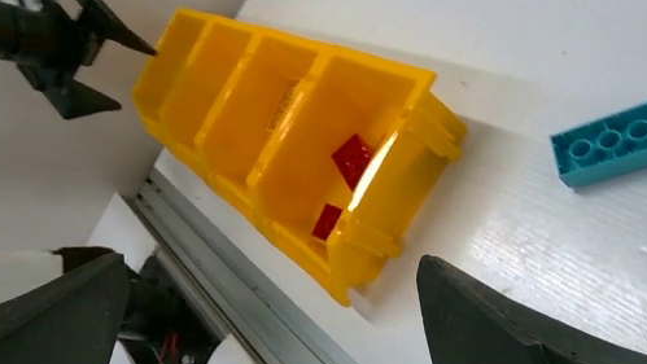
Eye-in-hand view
Prompt: Sorting detections by x descending, would the small teal studded plastic brick located at x=625, y=141 come before or after an object sitting exactly at the image centre?
Response: Before.

Prompt: Does a rightward nudge carry the small teal studded plastic brick located at x=625, y=141 toward the centre or away from the centre of the image?
Response: Away from the centre.

